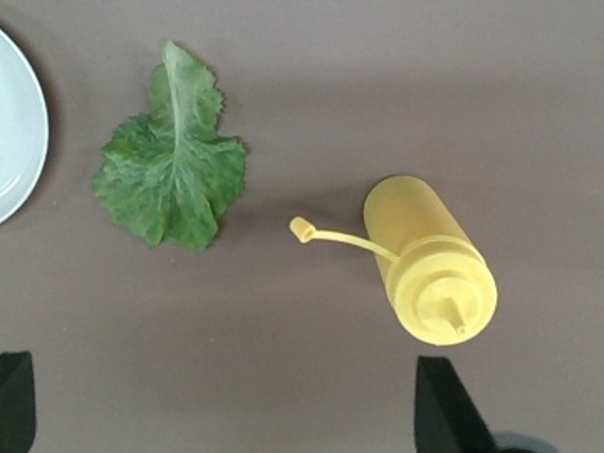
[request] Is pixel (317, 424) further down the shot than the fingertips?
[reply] yep
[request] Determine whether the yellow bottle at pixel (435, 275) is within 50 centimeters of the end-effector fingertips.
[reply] yep
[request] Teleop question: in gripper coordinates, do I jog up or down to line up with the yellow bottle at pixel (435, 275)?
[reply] down
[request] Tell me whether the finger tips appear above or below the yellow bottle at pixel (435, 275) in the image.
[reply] below
